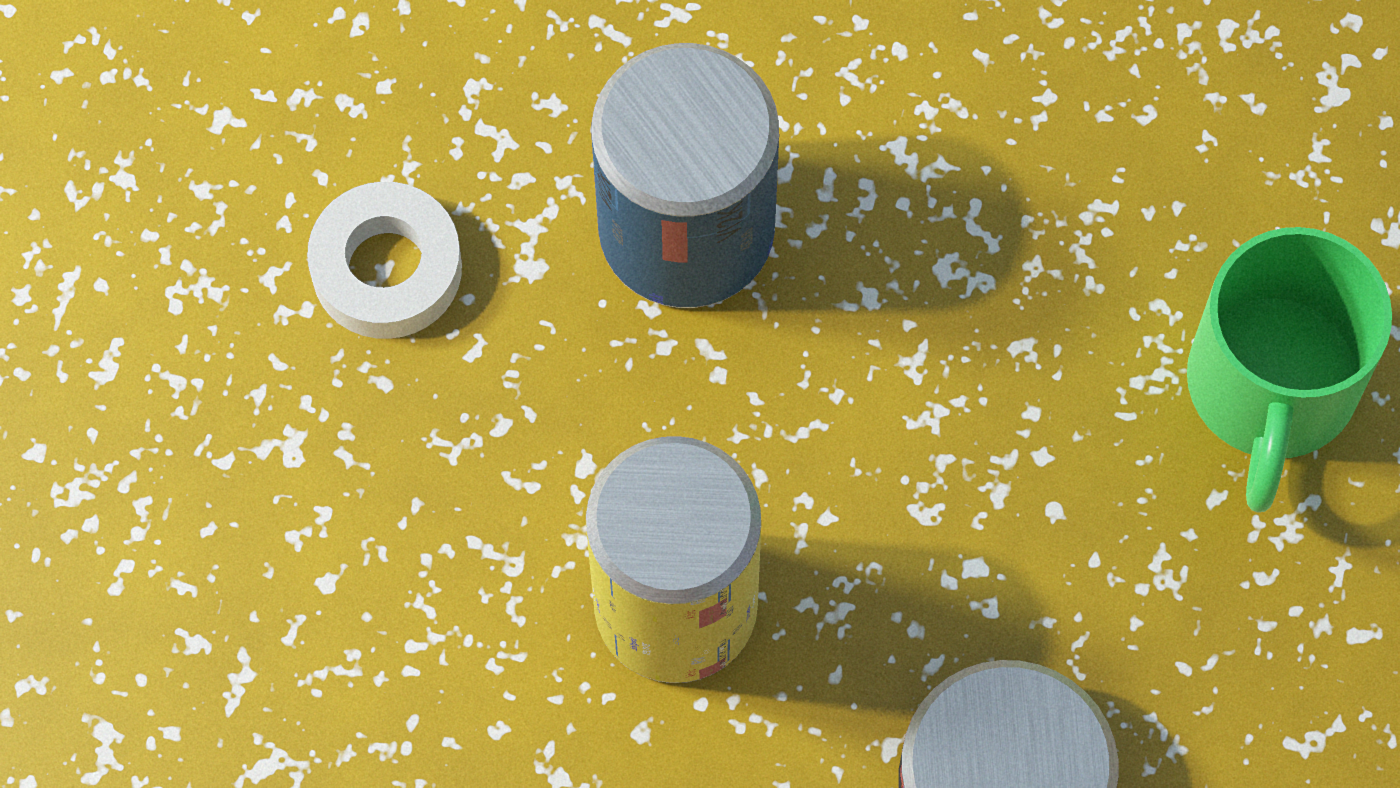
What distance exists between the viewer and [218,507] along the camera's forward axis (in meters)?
1.557

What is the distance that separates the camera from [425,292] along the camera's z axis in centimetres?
156.8

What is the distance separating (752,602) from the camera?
149.0 cm

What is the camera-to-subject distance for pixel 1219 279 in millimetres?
1508

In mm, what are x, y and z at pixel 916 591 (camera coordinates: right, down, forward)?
(88, 80, 1545)

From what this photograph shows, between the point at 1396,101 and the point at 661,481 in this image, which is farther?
the point at 1396,101

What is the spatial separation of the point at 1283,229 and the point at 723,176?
0.742 ft

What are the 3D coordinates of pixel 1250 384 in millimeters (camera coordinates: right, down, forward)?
(217, -4, 1498)

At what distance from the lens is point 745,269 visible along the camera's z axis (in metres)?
1.565

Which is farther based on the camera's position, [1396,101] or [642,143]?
[1396,101]

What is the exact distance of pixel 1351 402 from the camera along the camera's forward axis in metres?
1.524

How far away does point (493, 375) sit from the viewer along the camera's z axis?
5.171 ft

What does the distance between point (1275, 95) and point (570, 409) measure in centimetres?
33.0

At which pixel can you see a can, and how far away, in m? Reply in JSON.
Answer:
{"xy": [674, 558], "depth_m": 1.422}

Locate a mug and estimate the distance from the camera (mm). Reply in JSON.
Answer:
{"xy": [1289, 340], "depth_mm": 1576}

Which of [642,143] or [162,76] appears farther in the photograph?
[162,76]

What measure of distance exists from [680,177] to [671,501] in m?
0.137

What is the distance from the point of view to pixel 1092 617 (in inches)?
60.67

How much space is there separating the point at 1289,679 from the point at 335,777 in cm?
38.5
